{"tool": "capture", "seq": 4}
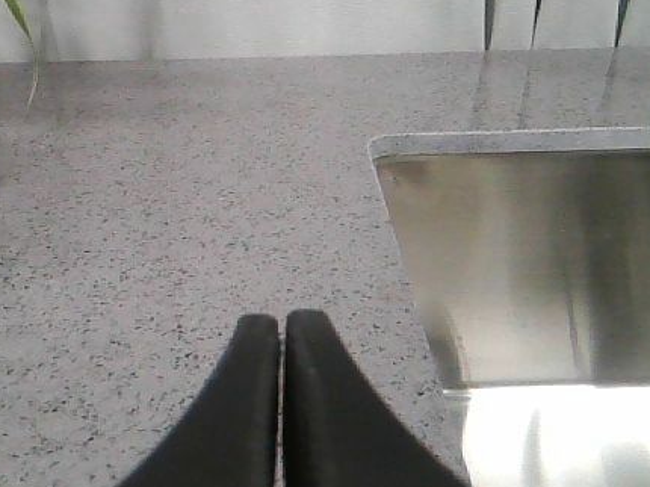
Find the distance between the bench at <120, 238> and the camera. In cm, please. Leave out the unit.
36.4
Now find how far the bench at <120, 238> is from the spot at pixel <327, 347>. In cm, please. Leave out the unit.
28.1
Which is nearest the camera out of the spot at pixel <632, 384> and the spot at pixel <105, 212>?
spot at pixel <105, 212>
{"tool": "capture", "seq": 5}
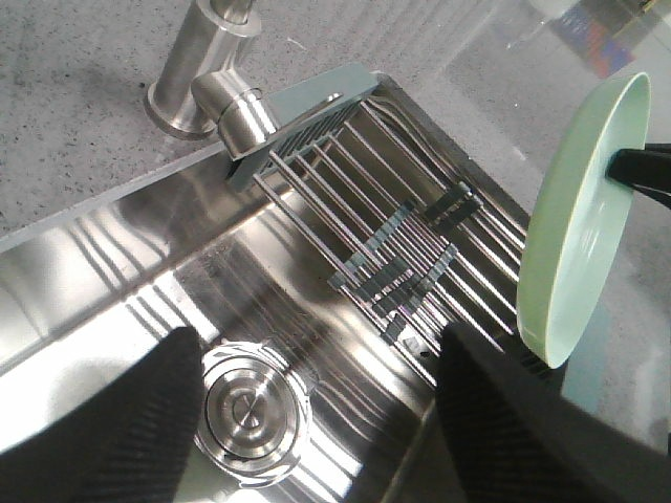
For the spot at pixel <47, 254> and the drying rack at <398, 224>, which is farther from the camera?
drying rack at <398, 224>
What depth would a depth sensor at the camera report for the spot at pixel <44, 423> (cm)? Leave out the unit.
39.5
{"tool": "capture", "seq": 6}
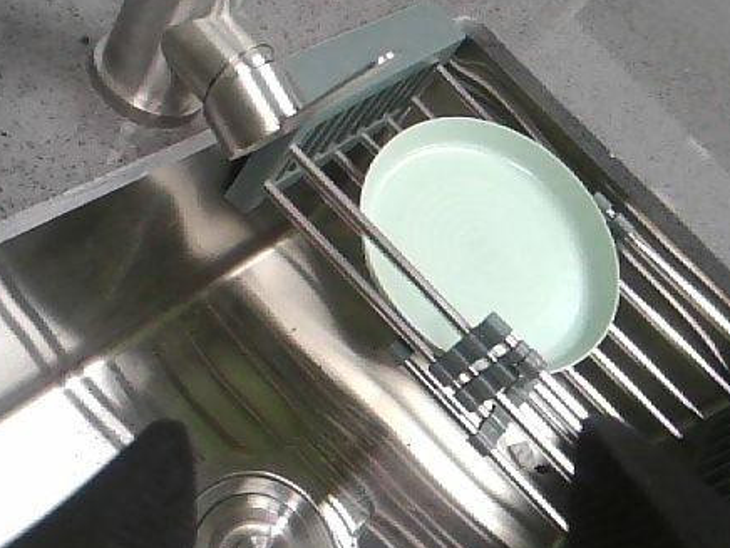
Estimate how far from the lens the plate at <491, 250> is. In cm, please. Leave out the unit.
54.5
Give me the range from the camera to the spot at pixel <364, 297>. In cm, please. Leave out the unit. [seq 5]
46.3
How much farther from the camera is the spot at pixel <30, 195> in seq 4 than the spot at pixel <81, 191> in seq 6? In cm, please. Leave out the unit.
6.8
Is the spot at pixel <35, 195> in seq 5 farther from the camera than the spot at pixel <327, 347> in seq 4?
Yes
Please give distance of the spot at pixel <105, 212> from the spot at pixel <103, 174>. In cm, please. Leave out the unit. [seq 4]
4.9
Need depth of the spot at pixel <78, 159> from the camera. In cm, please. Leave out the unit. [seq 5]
31.2
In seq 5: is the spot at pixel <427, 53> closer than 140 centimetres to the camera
Yes
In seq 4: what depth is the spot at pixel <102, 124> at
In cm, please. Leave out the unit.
49.4
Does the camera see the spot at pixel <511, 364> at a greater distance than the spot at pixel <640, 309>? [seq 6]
No
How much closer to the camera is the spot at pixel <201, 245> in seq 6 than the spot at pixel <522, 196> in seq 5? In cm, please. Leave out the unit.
14.2
